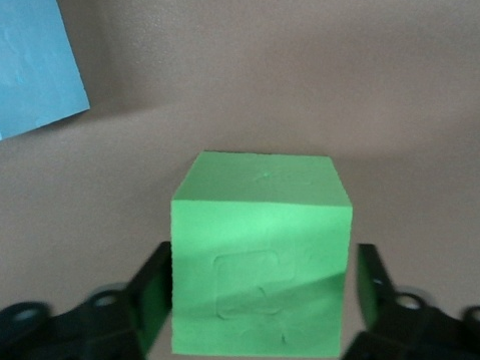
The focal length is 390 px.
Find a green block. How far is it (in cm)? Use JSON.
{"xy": [261, 229], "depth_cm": 12.7}
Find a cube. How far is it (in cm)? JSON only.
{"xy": [24, 81], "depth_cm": 13.4}
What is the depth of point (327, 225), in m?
0.13
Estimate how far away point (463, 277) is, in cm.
20.4
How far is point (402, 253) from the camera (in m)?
0.20
